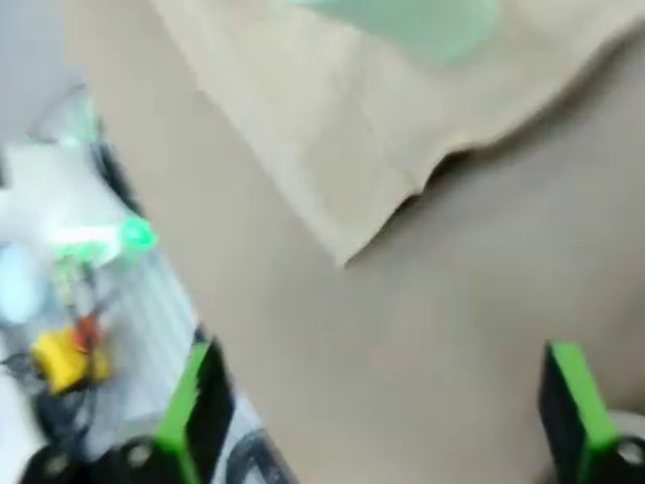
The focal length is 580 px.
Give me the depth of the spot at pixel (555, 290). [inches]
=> Roughly 12.4 in.
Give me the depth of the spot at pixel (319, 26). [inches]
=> Roughly 14.6 in.
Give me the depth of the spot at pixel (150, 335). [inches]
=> Roughly 27.3 in.
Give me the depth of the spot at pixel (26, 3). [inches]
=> Roughly 85.2 in.
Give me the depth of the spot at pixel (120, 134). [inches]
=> Roughly 19.6 in.
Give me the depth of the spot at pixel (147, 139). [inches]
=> Roughly 18.9 in.
